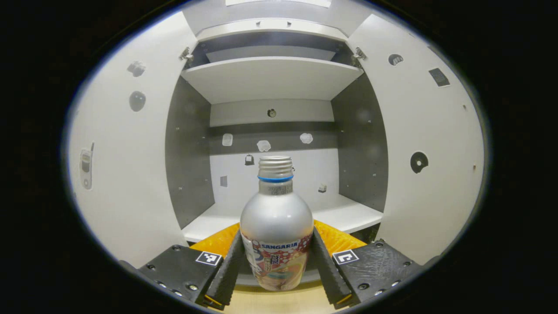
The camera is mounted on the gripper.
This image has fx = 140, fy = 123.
Prompt: Between the silver bottle at 276,222 and the spot at pixel 386,166, how much farther out is the latter? Round it. Don't use digits.
Response: eighteen centimetres

Prompt: Give me the depth of the open cabinet at 270,78. Round it. Don't use digits.
Response: thirty-four centimetres

Prompt: distance camera the spot at pixel 209,256
Round it. Don't use digits.
Response: six centimetres

Prompt: Of the two, the spot at pixel 322,66 and the spot at pixel 345,211, which one is farther back?
Response: the spot at pixel 345,211

Prompt: Tell me if the spot at pixel 363,160 is beyond 23 centimetres from the camera. Yes or no?
Response: yes

Prompt: Taking depth into account, what's the distance between the silver bottle at 276,222 and the open cabinet at 270,78? Round it. Don't use digits.
Response: forty-one centimetres

Prompt: Which of the two, the spot at pixel 225,257 or the spot at pixel 210,116, is further from the camera?
Response: the spot at pixel 210,116

